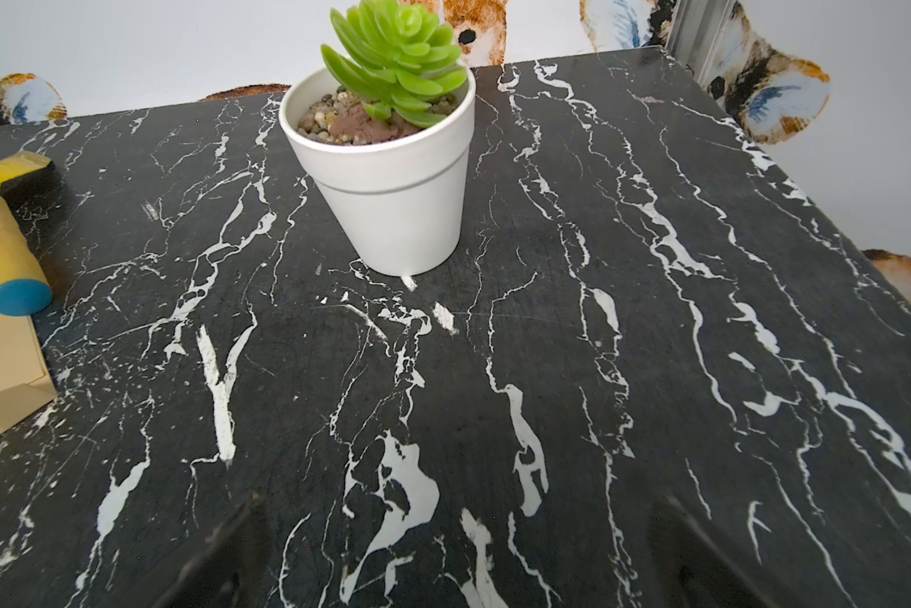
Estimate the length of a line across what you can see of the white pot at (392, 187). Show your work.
Physical span: about 7.3 cm
Opposite edges: (307, 172), (465, 172)
Span in the image = 465 - 307 = 158 px
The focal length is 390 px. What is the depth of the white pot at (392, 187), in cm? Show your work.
Depth = focal length * physical span / span in the image = 390 * 7.3 / 158 = 18.0 cm
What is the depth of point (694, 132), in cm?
29.8
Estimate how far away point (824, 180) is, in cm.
29.8
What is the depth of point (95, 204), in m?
0.289
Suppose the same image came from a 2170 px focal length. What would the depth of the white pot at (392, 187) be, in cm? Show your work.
Depth = focal length * physical span / span in the image = 2170 * 7.3 / 158 = 100.3 cm
